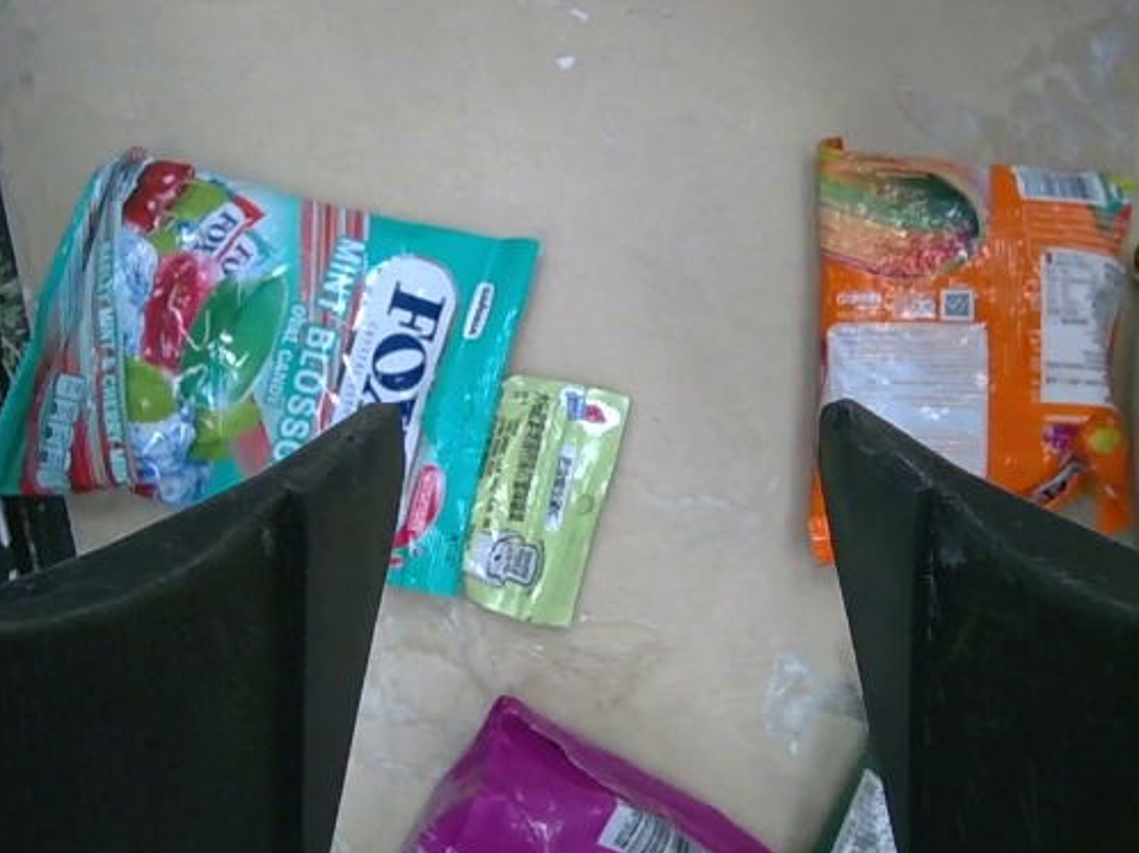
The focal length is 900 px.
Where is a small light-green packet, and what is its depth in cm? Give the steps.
Position in the image: (559, 431)
Edge pixels: (514, 616), (569, 382)
Span in pixels = sqrt((569 - 514)^2 + (616 - 382)^2) = 240 px
True span ≈ 8.9 cm
Distance = focal length * true span / span in pixels = 900 * 8.9 / 240 = 33.4 cm
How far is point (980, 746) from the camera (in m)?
0.085
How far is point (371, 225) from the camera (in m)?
0.343
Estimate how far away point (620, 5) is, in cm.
38.0
